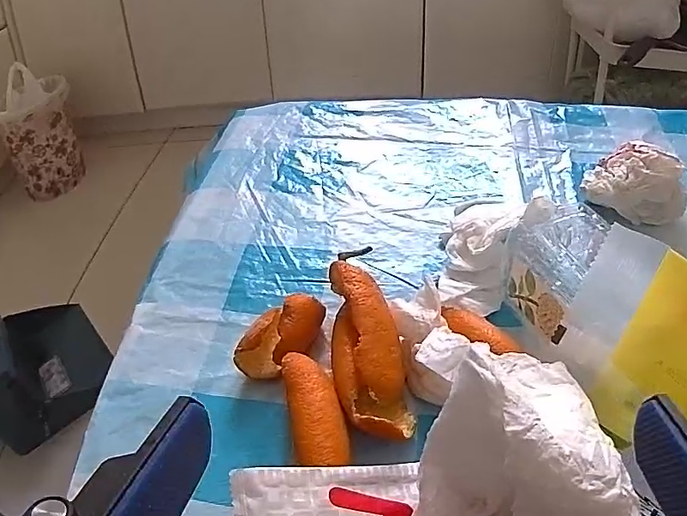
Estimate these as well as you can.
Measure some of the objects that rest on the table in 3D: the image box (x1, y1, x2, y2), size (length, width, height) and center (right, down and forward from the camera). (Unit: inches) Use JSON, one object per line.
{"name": "orange peel", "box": [280, 352, 350, 466], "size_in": [2.1, 0.9, 0.8], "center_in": [-0.5, 2.8, 9.0]}
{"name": "orange peel", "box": [330, 303, 416, 441], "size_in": [2.8, 1.1, 0.8], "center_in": [0.3, 2.3, 9.4]}
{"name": "orange peel", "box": [329, 258, 405, 405], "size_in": [3.0, 0.9, 1.3], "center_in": [0.5, 1.5, 10.0]}

